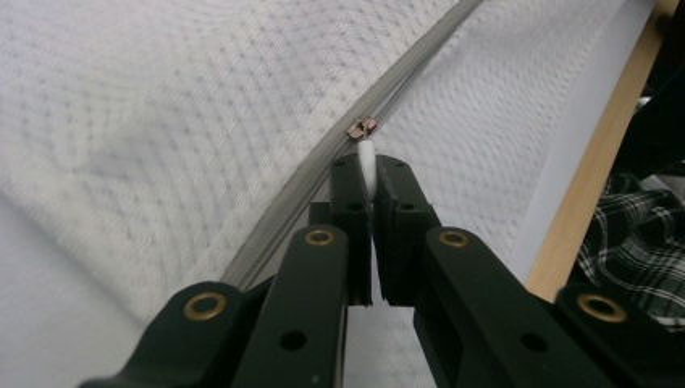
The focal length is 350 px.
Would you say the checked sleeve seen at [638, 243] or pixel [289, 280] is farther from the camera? The checked sleeve seen at [638, 243]
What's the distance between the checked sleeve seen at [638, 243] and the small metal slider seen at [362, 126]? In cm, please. Approximately 26.7 centimetres
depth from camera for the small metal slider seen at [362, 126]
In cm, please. Approximately 15.4 centimetres
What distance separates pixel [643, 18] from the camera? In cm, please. Approximately 28.7 centimetres
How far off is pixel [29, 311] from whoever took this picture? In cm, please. Approximately 10.0 centimetres
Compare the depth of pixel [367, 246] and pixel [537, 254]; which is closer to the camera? Pixel [367, 246]
